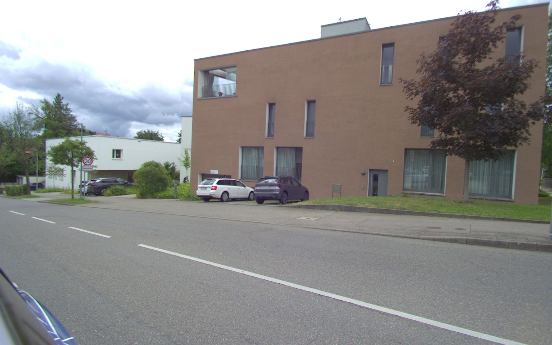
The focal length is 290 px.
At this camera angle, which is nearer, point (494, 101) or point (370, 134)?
point (494, 101)

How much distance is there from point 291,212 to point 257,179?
9357mm

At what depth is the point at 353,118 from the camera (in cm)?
1862

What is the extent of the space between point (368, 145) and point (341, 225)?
9.80m

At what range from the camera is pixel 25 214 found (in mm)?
16064

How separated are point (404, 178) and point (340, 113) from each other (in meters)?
5.61

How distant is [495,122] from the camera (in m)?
10.4

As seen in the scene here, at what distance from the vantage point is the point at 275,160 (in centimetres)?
2135

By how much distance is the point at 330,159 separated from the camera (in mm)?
19318

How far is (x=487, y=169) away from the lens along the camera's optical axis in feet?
52.3

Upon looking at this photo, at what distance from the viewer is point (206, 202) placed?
60.6 ft

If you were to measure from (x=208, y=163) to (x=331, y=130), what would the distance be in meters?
10.8

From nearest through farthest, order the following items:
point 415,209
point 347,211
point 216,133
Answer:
point 415,209
point 347,211
point 216,133

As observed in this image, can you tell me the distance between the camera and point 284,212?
13.4m

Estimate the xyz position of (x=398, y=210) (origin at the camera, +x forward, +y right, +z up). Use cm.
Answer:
(1086, 479, -145)

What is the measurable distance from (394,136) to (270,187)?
28.0 ft

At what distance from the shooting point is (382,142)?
17.8m

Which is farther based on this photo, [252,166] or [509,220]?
[252,166]

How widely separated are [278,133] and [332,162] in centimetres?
453

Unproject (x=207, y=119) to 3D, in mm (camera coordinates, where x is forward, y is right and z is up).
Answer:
(24091, -5374, 4235)

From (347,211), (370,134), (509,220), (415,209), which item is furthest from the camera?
(370,134)

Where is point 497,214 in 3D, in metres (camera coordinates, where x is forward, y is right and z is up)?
(9.71, 7.63, -1.39)

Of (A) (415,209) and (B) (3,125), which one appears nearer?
(A) (415,209)
